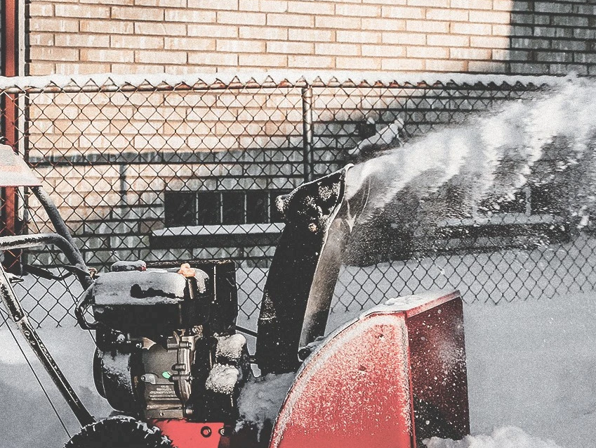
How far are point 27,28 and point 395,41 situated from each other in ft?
10.5

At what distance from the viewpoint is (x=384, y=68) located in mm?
8432

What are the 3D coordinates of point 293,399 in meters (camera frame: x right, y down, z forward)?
(-0.01, 0.45, 2.38)

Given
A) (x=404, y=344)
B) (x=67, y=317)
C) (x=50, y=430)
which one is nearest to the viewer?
(x=404, y=344)

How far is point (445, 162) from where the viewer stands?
317cm

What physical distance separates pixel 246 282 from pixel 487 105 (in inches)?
150

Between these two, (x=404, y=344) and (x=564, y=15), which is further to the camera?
(x=564, y=15)

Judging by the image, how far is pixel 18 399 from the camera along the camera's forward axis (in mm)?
3682

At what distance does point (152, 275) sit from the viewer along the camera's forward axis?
248 centimetres

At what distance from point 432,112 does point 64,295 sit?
4.56 m

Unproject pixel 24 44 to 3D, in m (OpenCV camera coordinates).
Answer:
(-2.13, -1.40, 7.37)

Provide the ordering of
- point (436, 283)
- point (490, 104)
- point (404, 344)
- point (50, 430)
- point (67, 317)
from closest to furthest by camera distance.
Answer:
point (404, 344), point (50, 430), point (67, 317), point (436, 283), point (490, 104)

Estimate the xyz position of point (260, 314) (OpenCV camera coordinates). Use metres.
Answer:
(-0.10, 0.26, 2.63)

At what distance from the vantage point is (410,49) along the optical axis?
28.0ft

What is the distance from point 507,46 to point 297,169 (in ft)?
8.25

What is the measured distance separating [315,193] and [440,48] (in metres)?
6.44

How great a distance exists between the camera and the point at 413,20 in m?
8.54

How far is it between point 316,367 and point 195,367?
42 cm

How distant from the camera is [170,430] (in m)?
2.59

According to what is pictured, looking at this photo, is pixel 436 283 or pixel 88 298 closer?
pixel 88 298

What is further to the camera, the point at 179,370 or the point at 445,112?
the point at 445,112

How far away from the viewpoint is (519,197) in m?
7.67

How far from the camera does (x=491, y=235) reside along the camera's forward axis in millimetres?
7856
